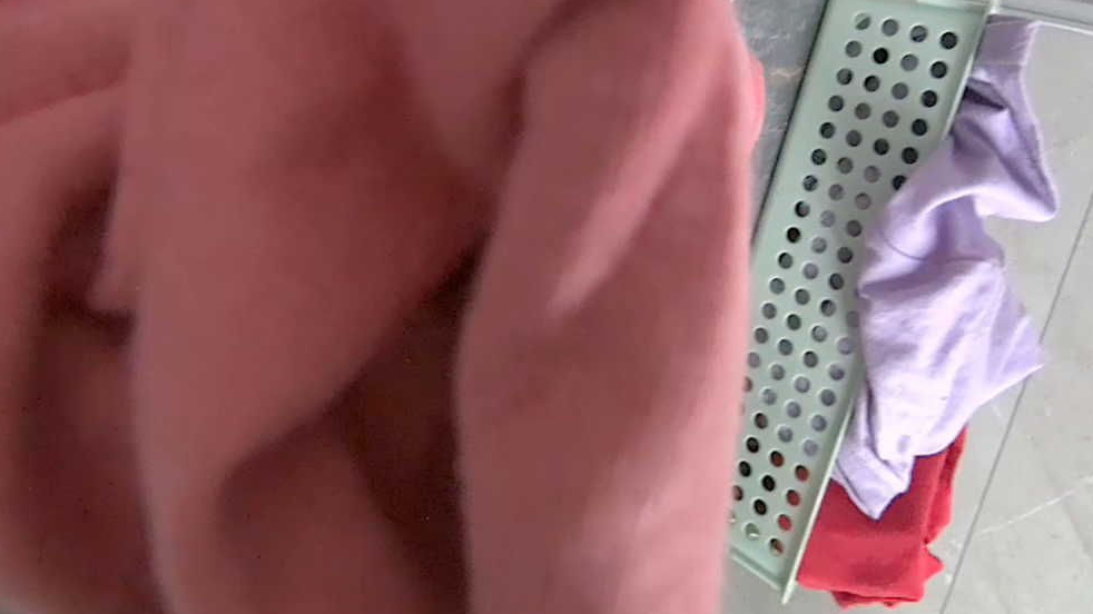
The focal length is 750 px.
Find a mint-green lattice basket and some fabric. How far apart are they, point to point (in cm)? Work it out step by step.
Mint-green lattice basket: pixel (896, 46), depth ≈ 40.2 cm
Fabric: pixel (948, 343), depth ≈ 36.7 cm
Offset across the image ≈ 14.3 cm
Depth offset = 40.2 − 36.7 = 3.5 cm
Total distance = √(offset across the image² + depth offset²) = √(14.3² + 3.5²) = 14.7 cm
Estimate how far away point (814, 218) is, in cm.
42.4
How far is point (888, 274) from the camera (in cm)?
37.5
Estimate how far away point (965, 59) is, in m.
0.382
